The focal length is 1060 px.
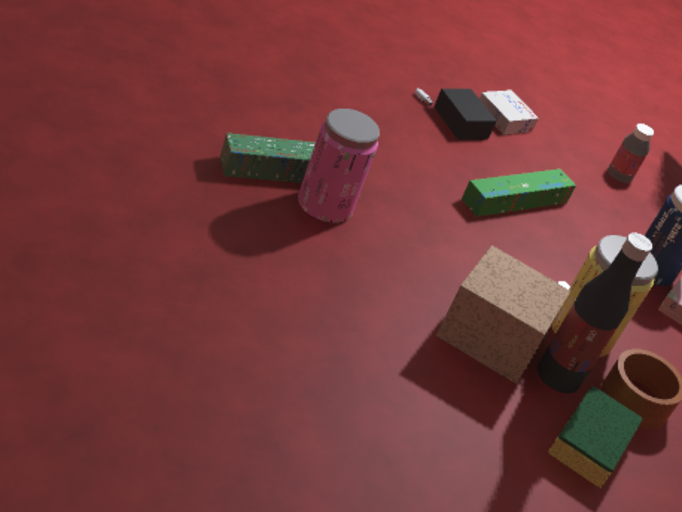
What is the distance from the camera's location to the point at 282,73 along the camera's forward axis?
1697 mm

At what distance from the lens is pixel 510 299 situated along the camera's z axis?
1.283 m

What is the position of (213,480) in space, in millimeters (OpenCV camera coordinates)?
(-128, 226, 1077)

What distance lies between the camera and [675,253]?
4.944 feet

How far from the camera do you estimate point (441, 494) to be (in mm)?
1145

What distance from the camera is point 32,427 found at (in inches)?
41.88

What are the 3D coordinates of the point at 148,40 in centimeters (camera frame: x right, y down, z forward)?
(-29.9, -33.4, 165.5)

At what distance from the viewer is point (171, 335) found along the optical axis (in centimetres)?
120.8

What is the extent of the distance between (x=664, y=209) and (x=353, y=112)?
0.473 metres

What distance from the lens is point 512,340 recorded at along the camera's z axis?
127.9 centimetres

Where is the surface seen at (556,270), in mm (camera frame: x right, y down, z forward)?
(309, 20, 1512)

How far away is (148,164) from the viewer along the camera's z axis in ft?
4.681

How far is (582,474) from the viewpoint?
121.9cm
